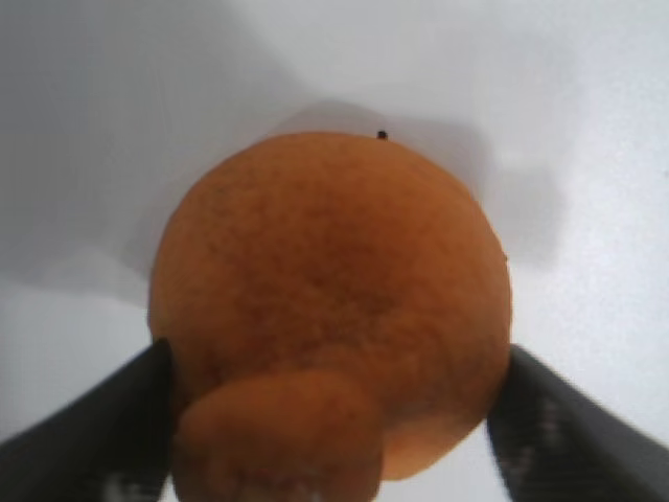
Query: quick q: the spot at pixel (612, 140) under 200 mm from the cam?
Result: Yes
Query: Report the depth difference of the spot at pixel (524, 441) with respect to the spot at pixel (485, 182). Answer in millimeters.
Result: Just about -39 mm.
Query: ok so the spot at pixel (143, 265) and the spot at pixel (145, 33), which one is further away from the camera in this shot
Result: Farther: the spot at pixel (143, 265)
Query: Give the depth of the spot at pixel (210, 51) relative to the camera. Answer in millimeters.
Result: It's about 136 mm away.
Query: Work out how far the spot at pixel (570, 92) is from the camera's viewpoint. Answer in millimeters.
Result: Close to 132 mm.
